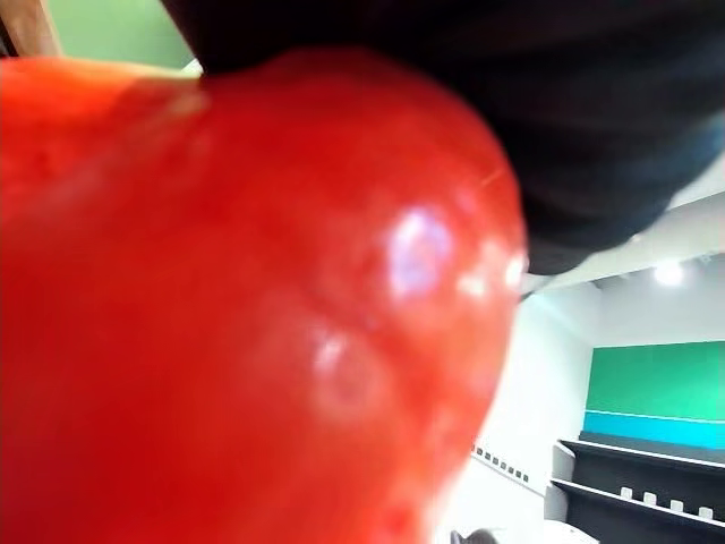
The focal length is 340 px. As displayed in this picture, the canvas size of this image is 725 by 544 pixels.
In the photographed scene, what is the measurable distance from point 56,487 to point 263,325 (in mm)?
37

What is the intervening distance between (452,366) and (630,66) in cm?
5.8

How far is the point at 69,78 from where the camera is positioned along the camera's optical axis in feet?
0.227

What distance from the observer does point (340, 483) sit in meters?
0.061

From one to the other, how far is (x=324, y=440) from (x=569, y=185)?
0.240 feet

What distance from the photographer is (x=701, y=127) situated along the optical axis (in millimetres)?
60

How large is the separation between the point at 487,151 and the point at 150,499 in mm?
83

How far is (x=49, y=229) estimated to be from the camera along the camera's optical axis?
5.8cm

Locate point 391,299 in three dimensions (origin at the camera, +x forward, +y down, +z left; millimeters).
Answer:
(57, 3, -3)

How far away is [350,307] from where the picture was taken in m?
0.062

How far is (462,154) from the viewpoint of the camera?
65mm

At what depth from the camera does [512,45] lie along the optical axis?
55 mm

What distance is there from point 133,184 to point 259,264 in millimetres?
27

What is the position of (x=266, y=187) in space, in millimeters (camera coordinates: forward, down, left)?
(59, -16, 18)

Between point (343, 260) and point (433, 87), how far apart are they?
3.6 centimetres

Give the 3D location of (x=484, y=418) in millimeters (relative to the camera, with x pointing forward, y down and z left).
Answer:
(82, 32, -27)

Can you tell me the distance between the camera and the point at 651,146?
6.4 centimetres

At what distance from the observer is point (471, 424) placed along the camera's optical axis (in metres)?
0.074
